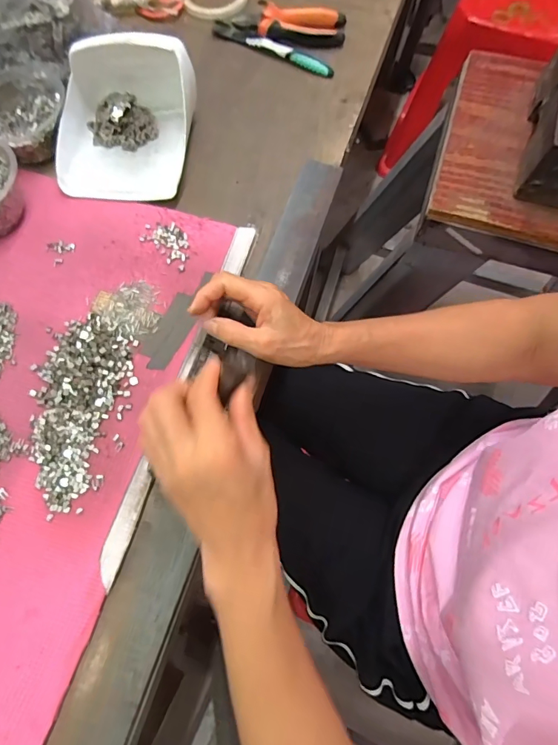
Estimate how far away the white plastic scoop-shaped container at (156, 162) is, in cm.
49.0
